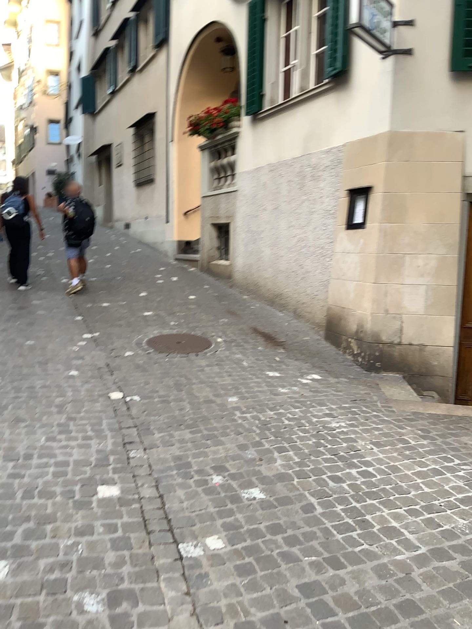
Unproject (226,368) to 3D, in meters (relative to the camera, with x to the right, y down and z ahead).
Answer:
(-0.08, 0.56, 4.84)

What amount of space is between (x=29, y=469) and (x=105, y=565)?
94 centimetres

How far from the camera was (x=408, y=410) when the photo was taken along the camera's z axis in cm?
404

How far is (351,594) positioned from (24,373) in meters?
3.30

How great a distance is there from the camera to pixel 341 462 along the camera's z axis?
3.08 m

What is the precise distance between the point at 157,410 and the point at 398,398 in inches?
78.8

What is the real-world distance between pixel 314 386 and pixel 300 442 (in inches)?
49.3

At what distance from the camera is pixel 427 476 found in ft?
9.48

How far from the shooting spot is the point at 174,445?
325 centimetres

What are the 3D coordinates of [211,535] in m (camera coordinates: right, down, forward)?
(-0.11, 1.02, 2.34)

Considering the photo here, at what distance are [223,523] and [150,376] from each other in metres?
2.24

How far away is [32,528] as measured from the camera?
2.28 m

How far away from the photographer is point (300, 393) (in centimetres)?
432

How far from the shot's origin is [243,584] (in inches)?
80.0

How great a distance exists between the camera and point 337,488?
9.04ft

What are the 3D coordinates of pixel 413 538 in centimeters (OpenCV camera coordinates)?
(79, 102, 232)

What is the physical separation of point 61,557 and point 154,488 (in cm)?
68

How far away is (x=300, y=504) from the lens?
2.61 metres
